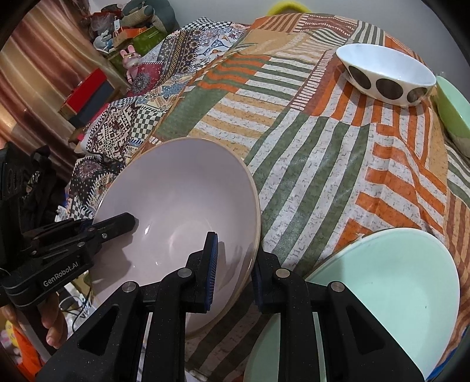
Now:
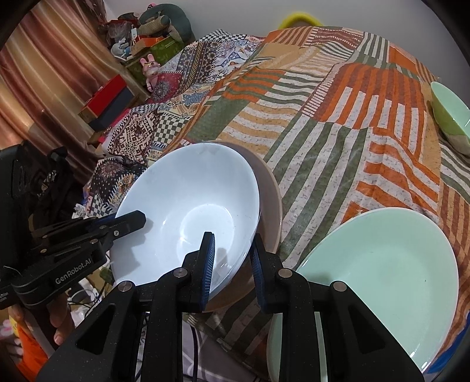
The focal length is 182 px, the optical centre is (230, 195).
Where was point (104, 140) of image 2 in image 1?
[82, 137]
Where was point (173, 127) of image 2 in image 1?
[151, 121]
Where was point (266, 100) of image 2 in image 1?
[247, 90]
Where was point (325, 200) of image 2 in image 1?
[317, 215]
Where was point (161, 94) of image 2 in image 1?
[141, 86]
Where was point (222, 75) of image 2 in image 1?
[203, 64]
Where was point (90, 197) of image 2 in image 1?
[70, 200]
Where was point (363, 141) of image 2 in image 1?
[365, 142]
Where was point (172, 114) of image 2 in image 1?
[149, 107]
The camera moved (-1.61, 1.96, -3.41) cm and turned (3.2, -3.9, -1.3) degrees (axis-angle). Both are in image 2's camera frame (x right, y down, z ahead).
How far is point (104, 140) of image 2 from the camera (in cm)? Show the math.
Match in image 1: (82, 137)
Lens distortion: too large to triangulate
Depth ≈ 60.2 cm
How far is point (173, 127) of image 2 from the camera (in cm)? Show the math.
Match in image 1: (151, 121)
Lens distortion: too large to triangulate
Depth ≈ 51.4 cm
